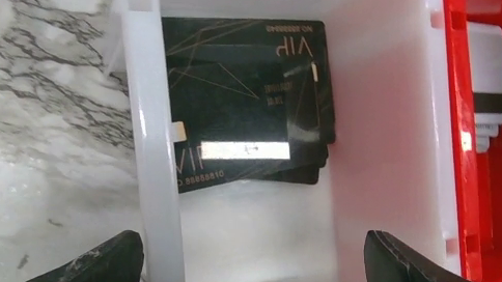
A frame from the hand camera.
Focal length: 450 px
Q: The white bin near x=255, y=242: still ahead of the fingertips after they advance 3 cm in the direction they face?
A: yes
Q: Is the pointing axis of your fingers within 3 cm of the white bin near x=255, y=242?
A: no
